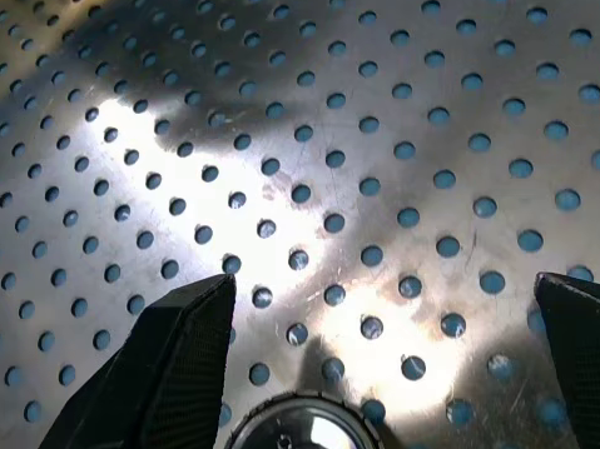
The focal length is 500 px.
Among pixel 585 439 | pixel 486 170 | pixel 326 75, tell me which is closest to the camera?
pixel 585 439

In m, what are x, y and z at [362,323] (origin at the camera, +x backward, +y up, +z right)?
(-0.138, -0.028, 0.018)

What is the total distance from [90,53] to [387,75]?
5.15 inches

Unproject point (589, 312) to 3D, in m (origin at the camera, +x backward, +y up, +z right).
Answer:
(-0.081, -0.015, 0.050)

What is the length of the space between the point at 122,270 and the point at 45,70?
0.358ft

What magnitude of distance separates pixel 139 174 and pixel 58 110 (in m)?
0.056

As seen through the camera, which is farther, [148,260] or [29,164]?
[29,164]

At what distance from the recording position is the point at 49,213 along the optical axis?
0.613 feet

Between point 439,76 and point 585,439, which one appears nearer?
point 585,439

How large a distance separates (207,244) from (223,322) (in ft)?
0.220

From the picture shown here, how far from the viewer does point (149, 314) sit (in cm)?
8.1

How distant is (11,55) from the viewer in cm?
23.0

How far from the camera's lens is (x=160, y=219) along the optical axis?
17.2cm

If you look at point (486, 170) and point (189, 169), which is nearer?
point (486, 170)

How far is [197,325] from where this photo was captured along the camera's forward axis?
0.082 metres

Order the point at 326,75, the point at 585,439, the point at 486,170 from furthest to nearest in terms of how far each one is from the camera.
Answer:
the point at 326,75
the point at 486,170
the point at 585,439

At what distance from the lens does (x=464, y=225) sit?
0.138 metres

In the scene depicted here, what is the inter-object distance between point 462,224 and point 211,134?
0.306 ft

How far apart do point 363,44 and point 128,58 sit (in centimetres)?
9.9

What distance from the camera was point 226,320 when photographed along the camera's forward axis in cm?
10.2

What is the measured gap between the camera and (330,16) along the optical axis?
181mm

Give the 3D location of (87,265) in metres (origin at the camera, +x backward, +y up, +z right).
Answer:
(-0.172, -0.014, -0.072)

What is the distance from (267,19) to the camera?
0.627 ft
